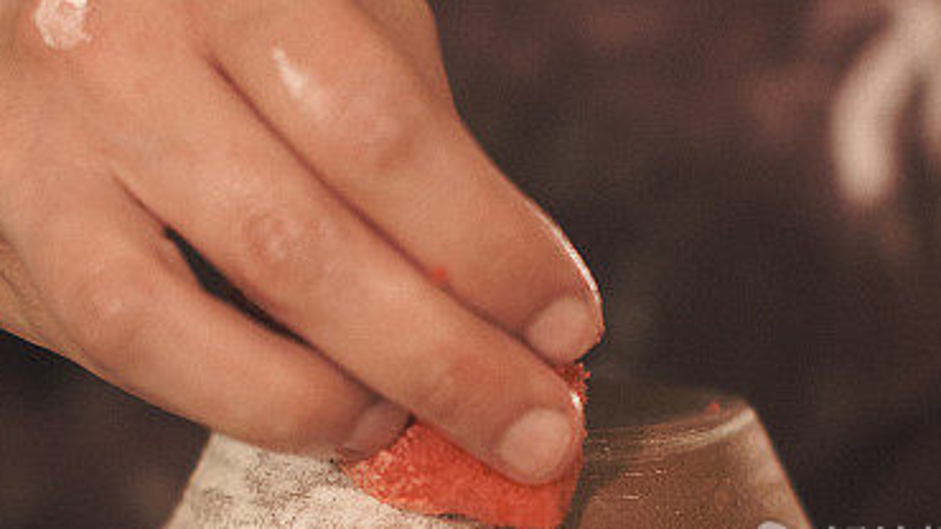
Q: How distant is the surface at [95, 166] from the red sponge at [466, 479]?
A: ~8.0 centimeters
Q: depth from camera for the red sponge at [466, 479]
A: ~48.4 centimeters
Q: How far off is the surface at [95, 166] from whoever took this picture?
A: ~45.4 centimeters
Q: Looking at this photo, what's the depth of the surface at [921, 44]?
A: ~73.2 centimeters
Q: What distance is the surface at [662, 100] from the camera at?
A: ~73.7 centimeters
Q: depth of the surface at [319, 47]
A: ~44.6 centimeters
